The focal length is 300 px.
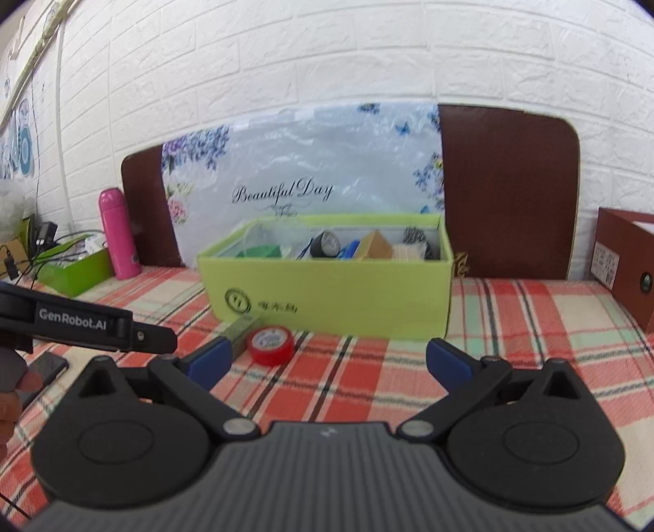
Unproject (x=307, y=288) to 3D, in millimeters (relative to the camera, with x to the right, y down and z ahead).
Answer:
(-19, 23, 303)

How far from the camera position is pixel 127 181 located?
55.5 cm

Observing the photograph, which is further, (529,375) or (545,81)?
(545,81)

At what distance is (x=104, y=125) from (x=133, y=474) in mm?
813

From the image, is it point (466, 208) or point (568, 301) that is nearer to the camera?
point (568, 301)

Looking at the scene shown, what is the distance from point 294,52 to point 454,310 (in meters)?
0.43

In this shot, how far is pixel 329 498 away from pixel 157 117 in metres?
0.66

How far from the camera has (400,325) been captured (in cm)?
29.1

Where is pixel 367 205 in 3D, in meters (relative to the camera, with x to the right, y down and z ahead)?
(0.055, -0.083, 0.418)

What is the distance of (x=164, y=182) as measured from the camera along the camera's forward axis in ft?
1.65

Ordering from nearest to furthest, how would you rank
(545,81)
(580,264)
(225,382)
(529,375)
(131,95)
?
(529,375) < (225,382) < (545,81) < (580,264) < (131,95)

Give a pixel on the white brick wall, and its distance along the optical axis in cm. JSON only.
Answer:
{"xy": [285, 53], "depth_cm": 38.6}

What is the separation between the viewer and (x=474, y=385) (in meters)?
0.07

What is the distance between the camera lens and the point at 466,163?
35.8 cm

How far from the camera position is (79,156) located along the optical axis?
1.987 ft

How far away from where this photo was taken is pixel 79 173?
2.055 ft

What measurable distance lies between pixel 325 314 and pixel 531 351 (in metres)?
0.22

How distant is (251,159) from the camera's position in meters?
0.44
